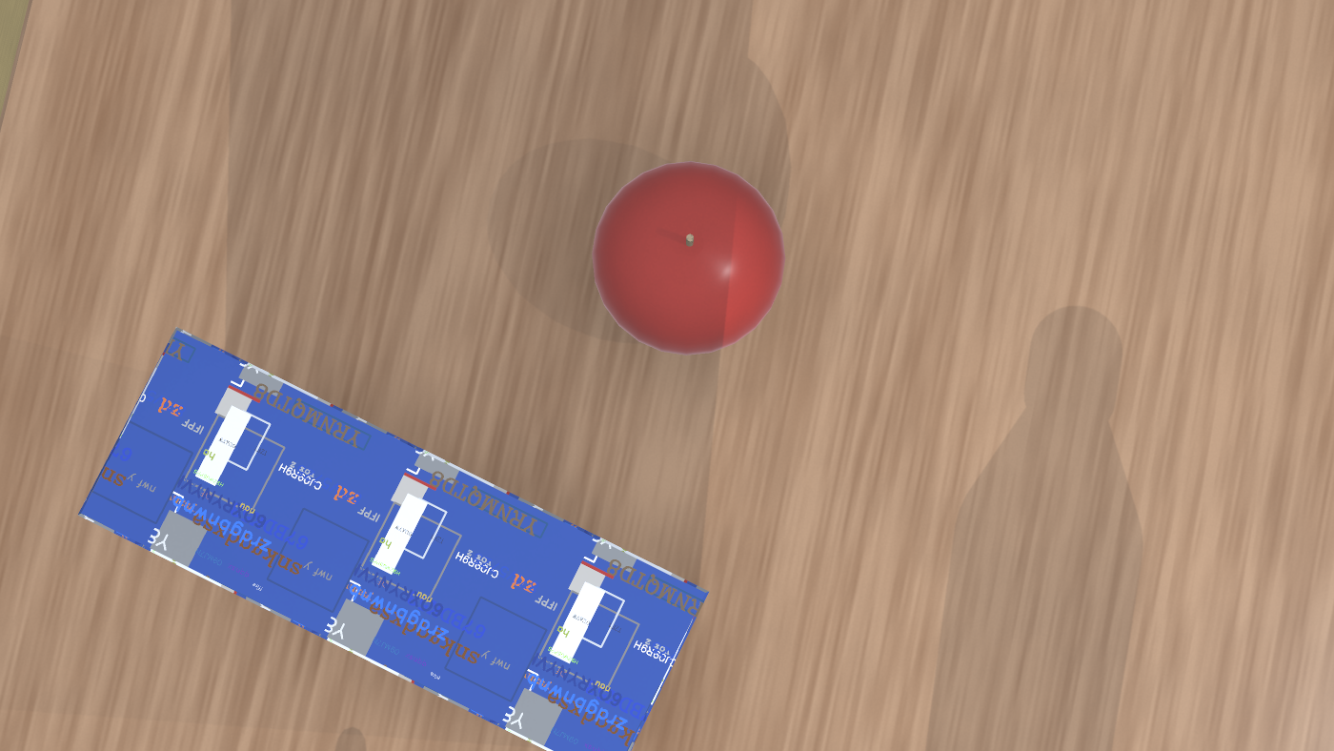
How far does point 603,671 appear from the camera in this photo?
2.151 ft

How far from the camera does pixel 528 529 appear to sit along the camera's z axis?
66.0cm

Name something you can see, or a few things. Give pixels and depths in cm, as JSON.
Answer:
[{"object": "box", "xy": [393, 552], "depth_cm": 65.9}]

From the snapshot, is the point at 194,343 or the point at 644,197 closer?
the point at 194,343

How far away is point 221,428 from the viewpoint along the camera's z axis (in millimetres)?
663

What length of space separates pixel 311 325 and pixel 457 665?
262 mm

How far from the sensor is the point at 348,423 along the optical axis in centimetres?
66.3

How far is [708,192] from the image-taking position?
2.739ft

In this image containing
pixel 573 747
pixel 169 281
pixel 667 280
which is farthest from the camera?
pixel 169 281

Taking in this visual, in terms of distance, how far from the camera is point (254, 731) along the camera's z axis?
0.87m

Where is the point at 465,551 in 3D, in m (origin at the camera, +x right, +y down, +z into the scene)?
(-0.055, 0.048, 0.659)

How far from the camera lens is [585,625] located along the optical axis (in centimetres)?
65.7

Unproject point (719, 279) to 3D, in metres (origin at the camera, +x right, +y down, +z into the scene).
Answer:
(0.018, -0.033, 0.830)

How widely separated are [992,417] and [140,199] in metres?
0.32

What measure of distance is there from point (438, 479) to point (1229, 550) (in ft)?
1.13

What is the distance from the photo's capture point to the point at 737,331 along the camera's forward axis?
2.775 ft

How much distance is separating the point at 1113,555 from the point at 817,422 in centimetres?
11.7

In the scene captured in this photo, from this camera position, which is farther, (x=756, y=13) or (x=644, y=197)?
(x=756, y=13)
